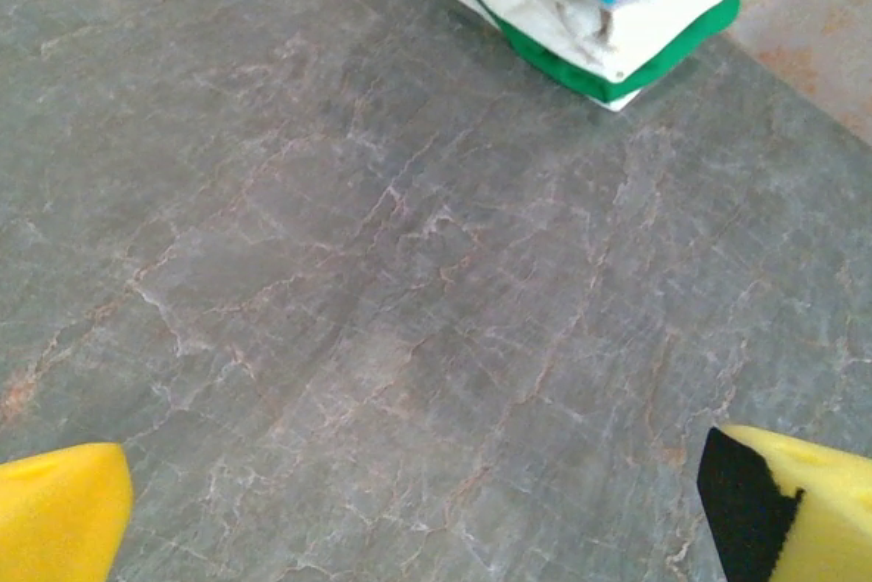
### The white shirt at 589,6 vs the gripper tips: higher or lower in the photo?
Higher.

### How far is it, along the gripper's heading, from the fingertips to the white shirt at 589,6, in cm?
31 centimetres.

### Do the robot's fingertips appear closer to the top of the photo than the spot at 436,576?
Yes.

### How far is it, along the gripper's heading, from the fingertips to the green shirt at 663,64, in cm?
34 centimetres.

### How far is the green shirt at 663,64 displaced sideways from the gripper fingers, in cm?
Right 17 centimetres.

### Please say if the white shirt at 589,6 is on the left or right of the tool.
Right.

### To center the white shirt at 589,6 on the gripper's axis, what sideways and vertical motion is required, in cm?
Right 11 centimetres and up 5 centimetres.

